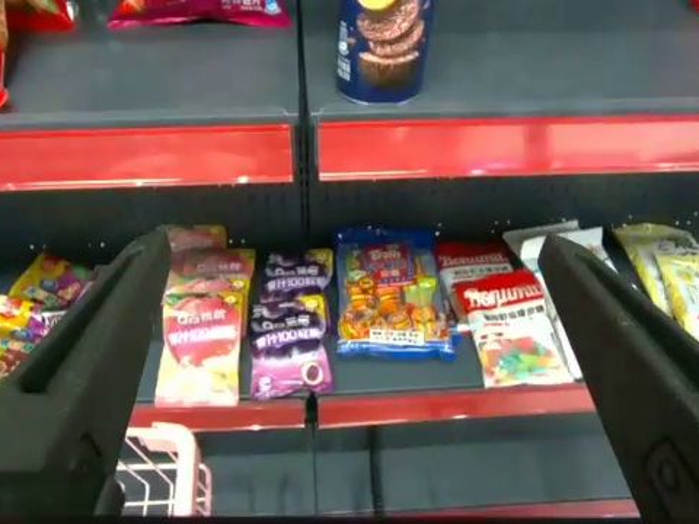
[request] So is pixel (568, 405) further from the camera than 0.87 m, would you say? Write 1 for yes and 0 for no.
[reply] 0
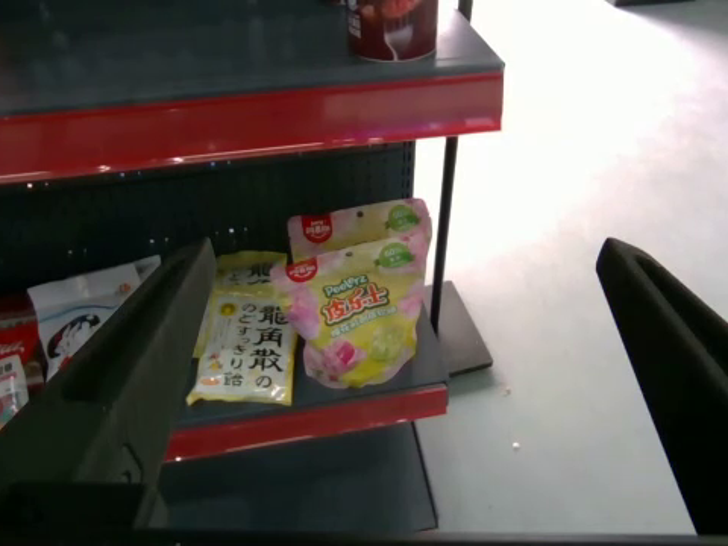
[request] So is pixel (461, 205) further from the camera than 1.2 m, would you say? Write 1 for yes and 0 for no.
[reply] 1
